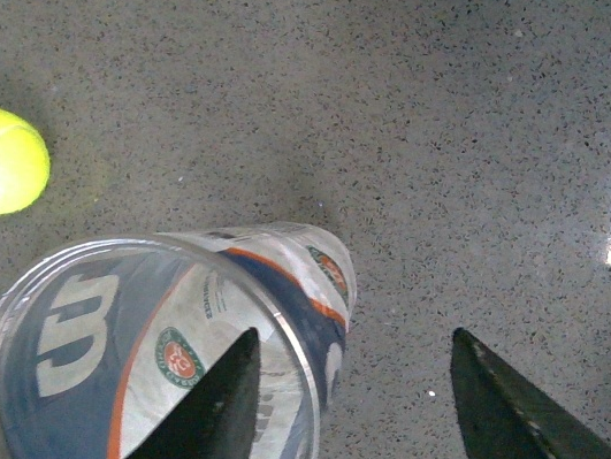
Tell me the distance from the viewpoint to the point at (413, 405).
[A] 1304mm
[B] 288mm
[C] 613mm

B

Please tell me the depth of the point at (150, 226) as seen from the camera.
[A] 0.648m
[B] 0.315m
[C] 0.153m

B

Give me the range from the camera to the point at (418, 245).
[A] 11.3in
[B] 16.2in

A

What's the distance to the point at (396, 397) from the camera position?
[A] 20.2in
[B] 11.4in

B

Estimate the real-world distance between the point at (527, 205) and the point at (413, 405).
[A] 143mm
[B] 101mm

A

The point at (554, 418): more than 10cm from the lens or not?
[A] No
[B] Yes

A

